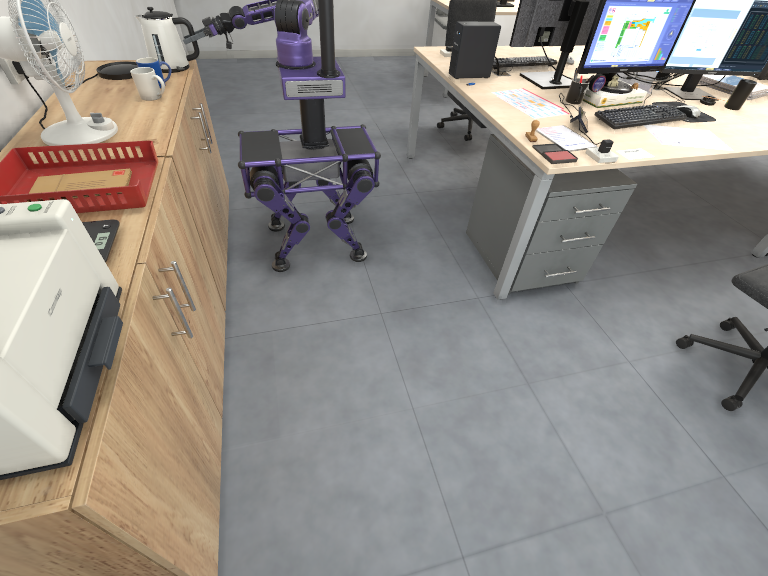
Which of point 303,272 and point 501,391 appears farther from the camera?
point 303,272

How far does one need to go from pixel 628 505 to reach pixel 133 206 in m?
1.75

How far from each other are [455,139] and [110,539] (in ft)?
10.79

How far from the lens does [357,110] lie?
3.62m

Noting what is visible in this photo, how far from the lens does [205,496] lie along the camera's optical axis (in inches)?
41.20

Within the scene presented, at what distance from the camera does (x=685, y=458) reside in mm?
1437

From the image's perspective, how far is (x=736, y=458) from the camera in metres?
1.45

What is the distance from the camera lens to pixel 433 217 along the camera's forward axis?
2452mm

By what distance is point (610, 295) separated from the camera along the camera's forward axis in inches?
80.03

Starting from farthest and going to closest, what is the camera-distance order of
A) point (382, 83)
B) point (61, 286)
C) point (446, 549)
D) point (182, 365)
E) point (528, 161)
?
point (382, 83), point (528, 161), point (446, 549), point (182, 365), point (61, 286)

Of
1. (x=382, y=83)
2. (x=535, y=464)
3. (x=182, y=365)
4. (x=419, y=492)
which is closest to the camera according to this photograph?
(x=182, y=365)

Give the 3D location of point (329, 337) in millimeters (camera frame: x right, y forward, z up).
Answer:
(-241, 1744, -219)

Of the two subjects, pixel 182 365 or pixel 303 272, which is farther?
pixel 303 272

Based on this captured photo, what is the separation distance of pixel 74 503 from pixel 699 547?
65.18 inches

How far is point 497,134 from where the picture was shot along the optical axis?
5.718ft

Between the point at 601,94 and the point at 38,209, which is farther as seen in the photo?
the point at 601,94

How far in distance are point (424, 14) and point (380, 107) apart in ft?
6.38

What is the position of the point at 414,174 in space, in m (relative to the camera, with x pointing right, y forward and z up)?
(0.219, 2.826, 0.814)

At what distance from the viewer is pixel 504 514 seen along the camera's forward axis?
4.174 ft

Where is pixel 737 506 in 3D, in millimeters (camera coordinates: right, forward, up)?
(1191, 1328, -736)

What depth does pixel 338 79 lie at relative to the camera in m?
1.50

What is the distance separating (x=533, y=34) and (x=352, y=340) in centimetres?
174.4

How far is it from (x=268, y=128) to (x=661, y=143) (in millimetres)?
2741
